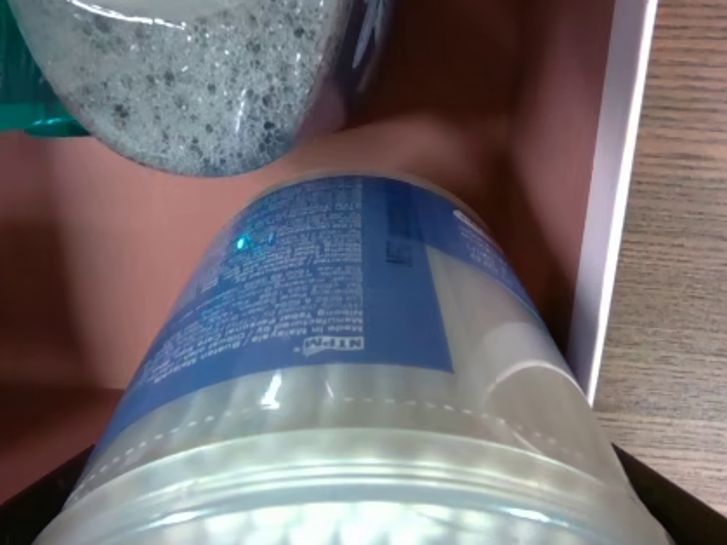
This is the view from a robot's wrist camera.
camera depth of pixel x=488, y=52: 6.3 inches
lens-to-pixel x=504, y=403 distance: 2.5 inches
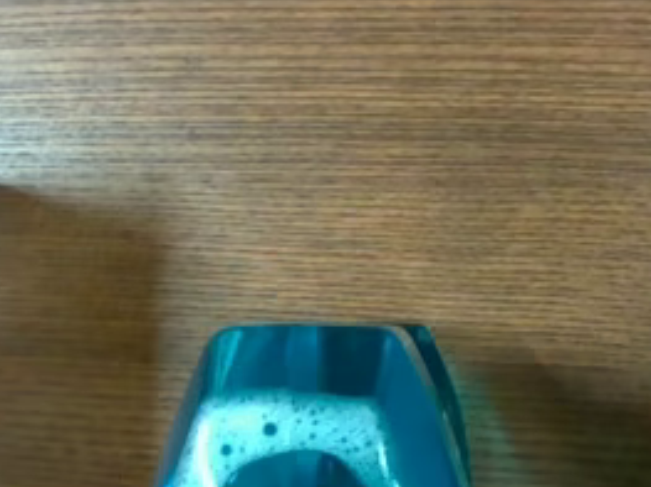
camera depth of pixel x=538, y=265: 8.1 inches
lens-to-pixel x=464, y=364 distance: 8.2 inches
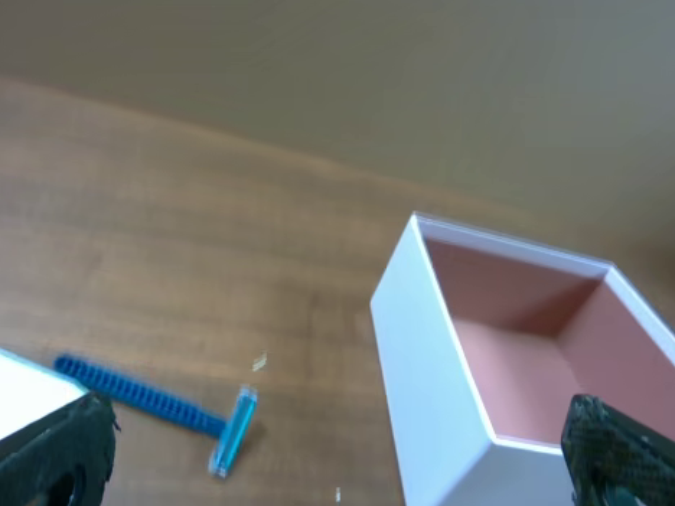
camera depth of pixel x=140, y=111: 22.2 inches
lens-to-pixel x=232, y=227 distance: 17.0 inches
